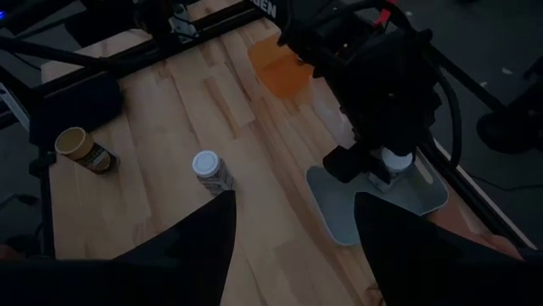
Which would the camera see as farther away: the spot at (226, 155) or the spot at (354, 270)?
The spot at (226, 155)
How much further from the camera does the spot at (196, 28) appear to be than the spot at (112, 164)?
18.7 cm
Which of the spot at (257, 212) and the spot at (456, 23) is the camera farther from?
The spot at (456, 23)
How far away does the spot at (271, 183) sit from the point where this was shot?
54.6 cm
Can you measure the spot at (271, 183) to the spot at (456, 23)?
193.5 cm
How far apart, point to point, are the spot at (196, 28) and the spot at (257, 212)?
55.6 cm
